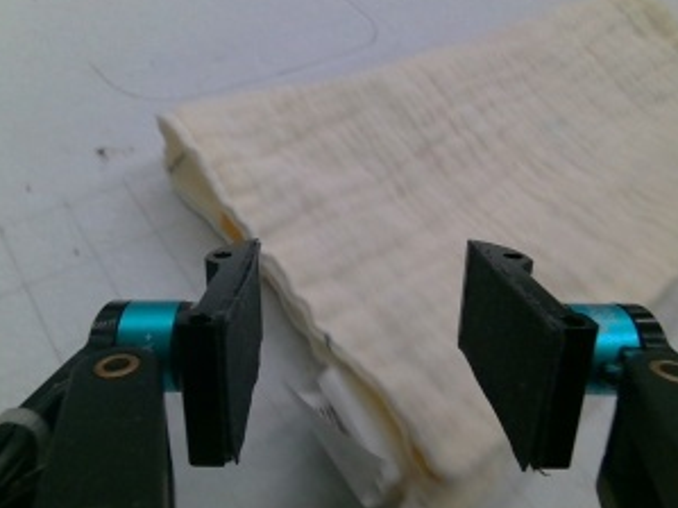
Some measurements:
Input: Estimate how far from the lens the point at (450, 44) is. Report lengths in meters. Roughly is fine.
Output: 0.26 m
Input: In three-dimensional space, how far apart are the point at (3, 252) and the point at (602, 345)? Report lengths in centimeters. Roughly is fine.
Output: 15 cm
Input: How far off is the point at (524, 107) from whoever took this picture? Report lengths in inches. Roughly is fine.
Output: 10 in
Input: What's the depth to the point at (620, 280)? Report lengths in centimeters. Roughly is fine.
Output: 18 cm
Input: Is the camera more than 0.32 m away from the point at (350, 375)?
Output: no
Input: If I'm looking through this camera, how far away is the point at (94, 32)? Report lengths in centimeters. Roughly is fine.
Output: 21 cm
